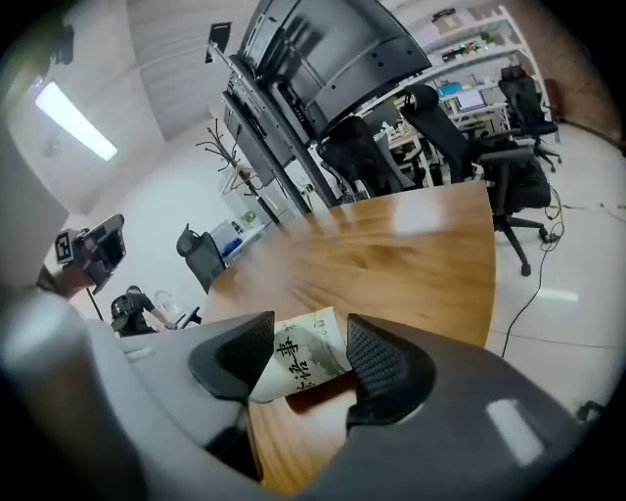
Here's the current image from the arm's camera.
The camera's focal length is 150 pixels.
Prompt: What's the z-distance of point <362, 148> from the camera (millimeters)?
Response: 797 millimeters

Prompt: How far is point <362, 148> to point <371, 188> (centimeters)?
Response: 27.5 centimeters

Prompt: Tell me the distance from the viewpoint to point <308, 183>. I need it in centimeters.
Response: 169.8 centimeters

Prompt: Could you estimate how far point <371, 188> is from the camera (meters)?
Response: 0.944 meters

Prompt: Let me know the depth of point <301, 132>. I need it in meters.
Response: 0.485 meters

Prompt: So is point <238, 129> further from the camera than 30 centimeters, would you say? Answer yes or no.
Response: Yes

